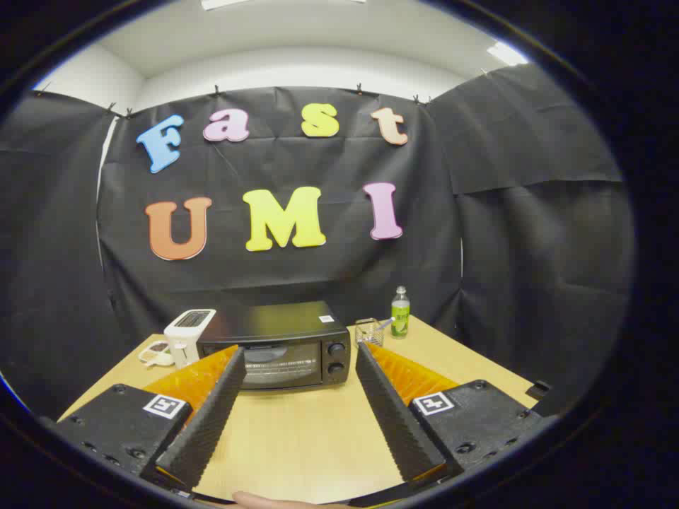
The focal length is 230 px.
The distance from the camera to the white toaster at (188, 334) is 0.452 m.
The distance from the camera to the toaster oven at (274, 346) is 0.419 m.
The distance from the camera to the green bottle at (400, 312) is 0.712 m.
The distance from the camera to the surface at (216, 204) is 0.874 m.
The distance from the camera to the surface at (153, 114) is 0.699 m.
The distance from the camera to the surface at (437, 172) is 1.089 m.
